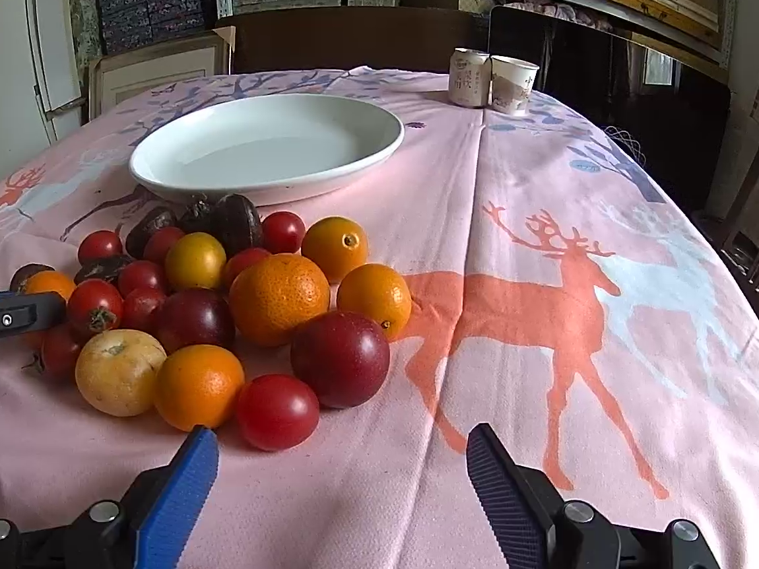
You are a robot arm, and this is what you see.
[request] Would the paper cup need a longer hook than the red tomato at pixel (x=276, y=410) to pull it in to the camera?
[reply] yes
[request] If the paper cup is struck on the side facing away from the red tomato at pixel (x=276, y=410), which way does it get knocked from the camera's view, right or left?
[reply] left
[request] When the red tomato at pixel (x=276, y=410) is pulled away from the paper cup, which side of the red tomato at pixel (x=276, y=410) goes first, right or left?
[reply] left
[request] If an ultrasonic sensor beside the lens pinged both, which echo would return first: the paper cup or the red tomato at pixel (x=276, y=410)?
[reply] the red tomato
